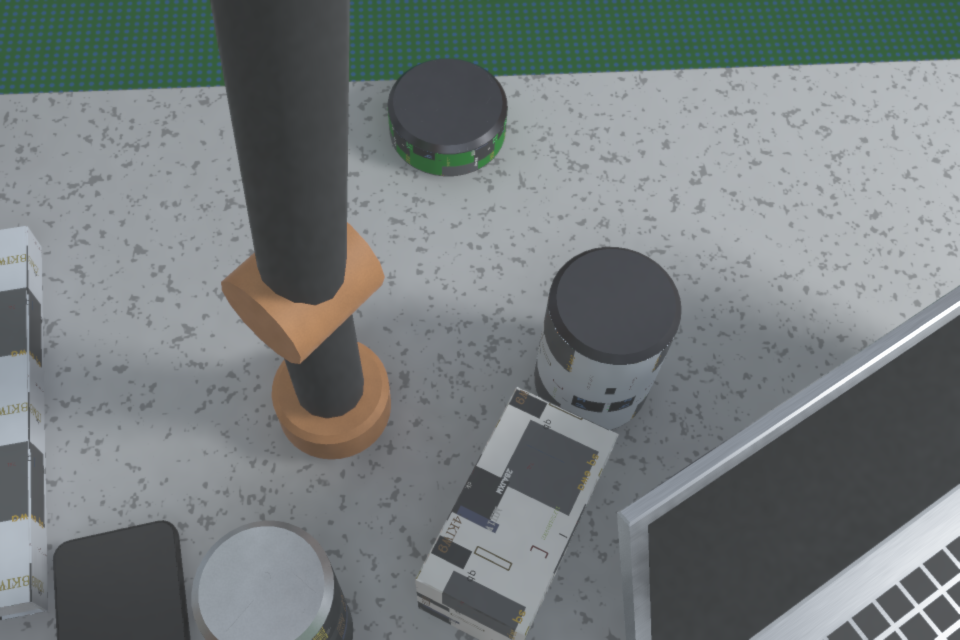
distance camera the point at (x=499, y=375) ~657 mm
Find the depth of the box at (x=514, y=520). ~538 mm
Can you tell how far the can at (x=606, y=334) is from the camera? ~550 mm
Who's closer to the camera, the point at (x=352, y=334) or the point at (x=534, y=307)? the point at (x=352, y=334)
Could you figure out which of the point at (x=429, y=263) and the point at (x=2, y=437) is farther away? the point at (x=429, y=263)
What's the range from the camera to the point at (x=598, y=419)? ~618 mm
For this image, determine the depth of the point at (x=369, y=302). ~678 mm
